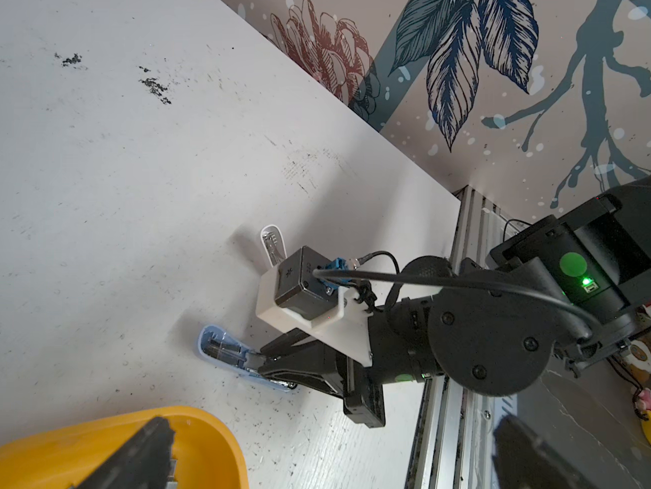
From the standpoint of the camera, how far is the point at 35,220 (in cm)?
30.7

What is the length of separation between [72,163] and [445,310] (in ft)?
1.242

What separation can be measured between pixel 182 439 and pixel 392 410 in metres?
0.219

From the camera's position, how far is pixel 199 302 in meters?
0.337

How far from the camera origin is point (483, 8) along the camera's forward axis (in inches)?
20.34

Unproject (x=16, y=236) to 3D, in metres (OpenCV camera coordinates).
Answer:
(-0.264, -0.006, 0.295)

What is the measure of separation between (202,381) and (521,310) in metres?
0.261

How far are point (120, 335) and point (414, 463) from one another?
0.314 metres

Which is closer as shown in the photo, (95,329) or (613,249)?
(613,249)

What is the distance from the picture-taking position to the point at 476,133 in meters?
0.645

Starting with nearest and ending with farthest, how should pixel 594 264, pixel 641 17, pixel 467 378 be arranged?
pixel 467 378 → pixel 594 264 → pixel 641 17

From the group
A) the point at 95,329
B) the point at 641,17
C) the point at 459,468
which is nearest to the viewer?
the point at 95,329

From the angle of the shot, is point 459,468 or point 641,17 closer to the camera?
point 459,468

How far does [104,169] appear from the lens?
0.362m

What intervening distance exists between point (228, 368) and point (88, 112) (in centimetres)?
31.2

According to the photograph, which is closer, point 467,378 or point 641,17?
point 467,378

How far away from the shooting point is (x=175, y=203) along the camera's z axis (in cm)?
37.9

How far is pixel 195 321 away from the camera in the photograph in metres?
0.327

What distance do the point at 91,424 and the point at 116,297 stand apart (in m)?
0.124

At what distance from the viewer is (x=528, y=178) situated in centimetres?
66.0

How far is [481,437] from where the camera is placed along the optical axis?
407 millimetres

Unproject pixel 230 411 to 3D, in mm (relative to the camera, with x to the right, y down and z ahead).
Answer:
(-83, 137, 303)

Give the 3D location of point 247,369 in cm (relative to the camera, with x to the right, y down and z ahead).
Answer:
(-7.0, 10.6, 31.4)
